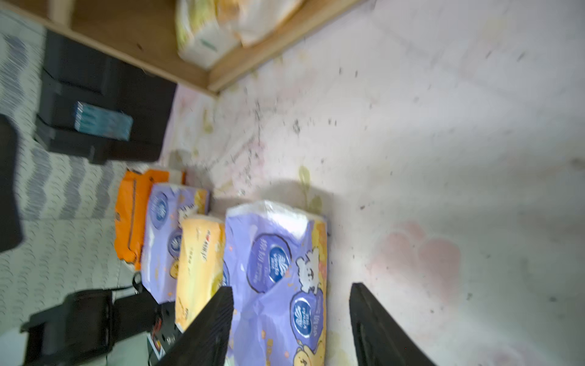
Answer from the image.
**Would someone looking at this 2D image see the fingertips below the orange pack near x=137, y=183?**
yes

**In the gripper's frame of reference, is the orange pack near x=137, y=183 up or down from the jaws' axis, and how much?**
2.4 in down

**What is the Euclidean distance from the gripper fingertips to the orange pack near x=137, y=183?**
13.1 in

